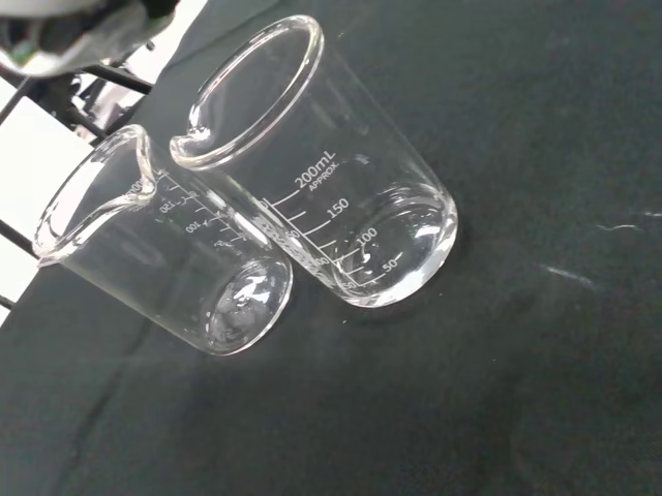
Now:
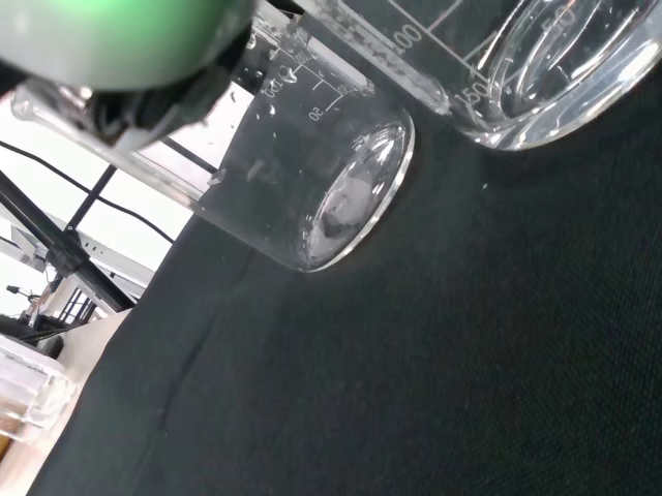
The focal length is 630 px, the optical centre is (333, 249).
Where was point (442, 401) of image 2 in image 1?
[334, 440]
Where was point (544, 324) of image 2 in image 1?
[383, 403]
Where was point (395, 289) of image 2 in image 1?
[293, 376]
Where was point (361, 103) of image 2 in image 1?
[255, 247]
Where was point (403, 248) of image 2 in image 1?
[295, 350]
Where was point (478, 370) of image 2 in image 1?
[352, 424]
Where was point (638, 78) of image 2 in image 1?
[419, 285]
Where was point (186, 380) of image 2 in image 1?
[97, 431]
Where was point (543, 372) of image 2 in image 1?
[384, 426]
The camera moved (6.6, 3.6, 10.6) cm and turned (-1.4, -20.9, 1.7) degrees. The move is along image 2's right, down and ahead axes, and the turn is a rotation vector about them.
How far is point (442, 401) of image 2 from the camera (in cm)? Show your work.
Same point in image 1: (334, 440)
Lens distortion: small
With the camera's turn undone = (334, 440) rotated by (1.4, 20.9, -1.7) degrees = (580, 433)
Shift in x = 580 - 442 = 138 px
Pixels from centre = 580 - 333 = 247 px
Depth = (focal length · move right - pixels from centre · move ahead) / shift = (630 · 6.6 - 247 · 10.6) / 138 = (4158 - 2618.2) / 138 = 1539.8 / 138 = 11.2 cm
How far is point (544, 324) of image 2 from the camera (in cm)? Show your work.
Same point in image 1: (383, 403)
Lens distortion: small
With the camera's turn undone = (383, 403) rotated by (1.4, 20.9, -1.7) degrees = (637, 396)
Shift in x = 637 - 544 = 93 px
Pixels from centre = 637 - 333 = 304 px
Depth = (focal length · move right - pixels from centre · move ahead) / shift = (630 · 6.6 - 304 · 10.6) / 93 = (4158 - 3222.4) / 93 = 935.6 / 93 = 10.1 cm
